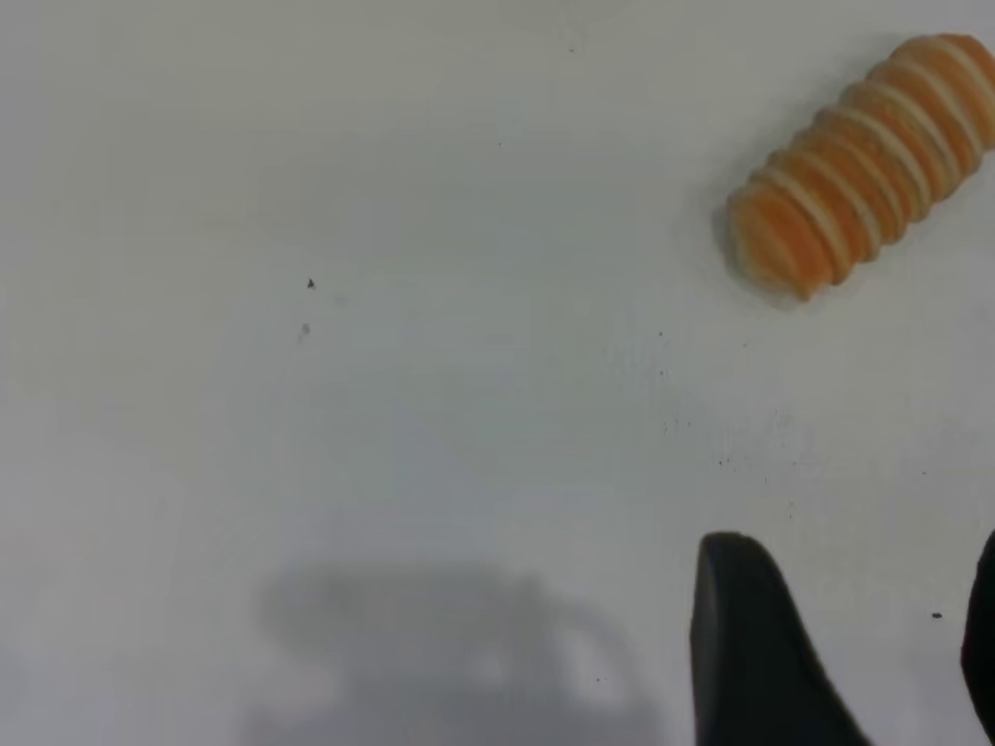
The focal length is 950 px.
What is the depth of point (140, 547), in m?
0.387
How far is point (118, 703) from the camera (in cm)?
37.3
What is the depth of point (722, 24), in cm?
45.4
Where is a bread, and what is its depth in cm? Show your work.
Position in the image: (907, 132)
Opposite edges: (824, 110), (916, 221)
Apparent size = sqrt((916 - 824)**2 + (221 - 110)**2) = 144 px
True size ~ 6.1 cm
Depth = focal length * true size / apparent size = 950 * 6.1 / 144 = 40.2 cm
